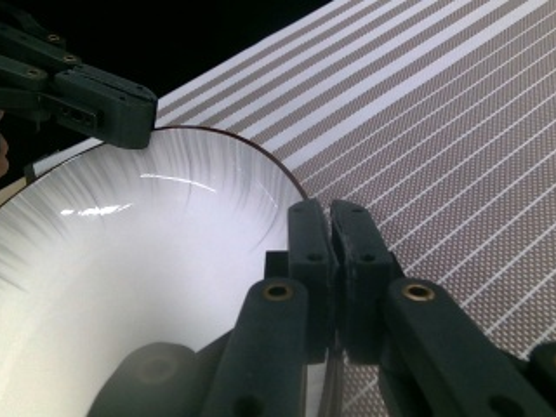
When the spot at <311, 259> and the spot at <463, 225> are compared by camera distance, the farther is the spot at <463, 225>.
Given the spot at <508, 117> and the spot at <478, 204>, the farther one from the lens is the spot at <508, 117>.
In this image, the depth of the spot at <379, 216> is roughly 18.5 centimeters.
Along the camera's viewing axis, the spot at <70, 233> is 18.7 centimeters out.
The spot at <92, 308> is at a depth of 17.8 centimeters.
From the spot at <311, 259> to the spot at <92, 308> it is 14.1 centimeters.
